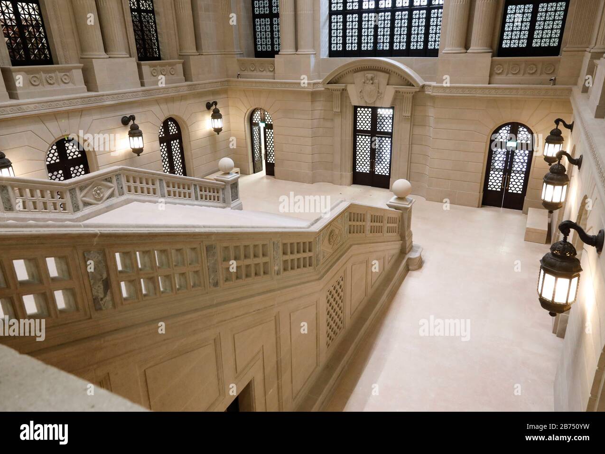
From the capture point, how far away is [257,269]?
16.3 ft

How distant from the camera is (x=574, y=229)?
3787mm

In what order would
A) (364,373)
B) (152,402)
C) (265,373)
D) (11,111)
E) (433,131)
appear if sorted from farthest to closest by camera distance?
(433,131)
(11,111)
(364,373)
(265,373)
(152,402)

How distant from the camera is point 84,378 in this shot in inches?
123

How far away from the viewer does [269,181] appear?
57.3 ft

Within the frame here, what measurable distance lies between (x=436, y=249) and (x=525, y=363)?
15.2 feet

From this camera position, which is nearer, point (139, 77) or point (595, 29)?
point (595, 29)

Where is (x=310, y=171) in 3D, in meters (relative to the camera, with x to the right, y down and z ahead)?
(0.31, -2.28, 16.86)

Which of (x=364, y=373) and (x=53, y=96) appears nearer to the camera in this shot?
(x=364, y=373)

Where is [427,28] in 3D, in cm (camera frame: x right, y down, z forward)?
(430, -682, 1402)

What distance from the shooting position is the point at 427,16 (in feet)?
45.7

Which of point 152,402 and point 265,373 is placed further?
point 265,373

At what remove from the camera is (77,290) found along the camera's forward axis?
3.06m

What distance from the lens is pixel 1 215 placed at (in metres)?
7.44

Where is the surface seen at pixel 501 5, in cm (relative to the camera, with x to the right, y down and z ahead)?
(612, -678, 1253)

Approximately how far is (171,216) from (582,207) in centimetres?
745

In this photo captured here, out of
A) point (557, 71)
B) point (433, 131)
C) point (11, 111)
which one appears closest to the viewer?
point (11, 111)

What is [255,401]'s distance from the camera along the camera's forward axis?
17.2ft

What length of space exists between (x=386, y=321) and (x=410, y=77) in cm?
907

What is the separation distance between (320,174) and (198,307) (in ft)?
44.1

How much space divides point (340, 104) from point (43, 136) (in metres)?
9.89

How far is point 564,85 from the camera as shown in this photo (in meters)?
11.7

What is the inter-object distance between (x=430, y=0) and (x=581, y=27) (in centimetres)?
469
